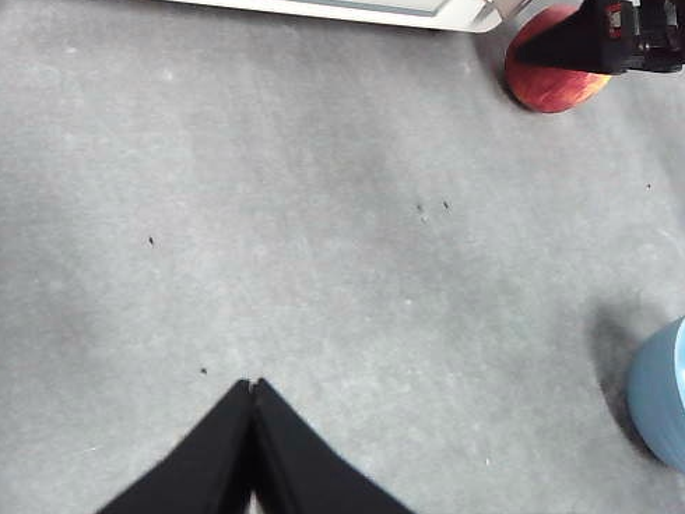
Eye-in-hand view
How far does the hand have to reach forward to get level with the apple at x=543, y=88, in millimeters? The apple at x=543, y=88 is 385 mm ahead.
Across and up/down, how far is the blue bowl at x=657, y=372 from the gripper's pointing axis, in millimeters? Shift 261 mm right and 132 mm down.
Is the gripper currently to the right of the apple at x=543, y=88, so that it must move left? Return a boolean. False
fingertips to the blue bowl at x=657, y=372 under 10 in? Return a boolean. False
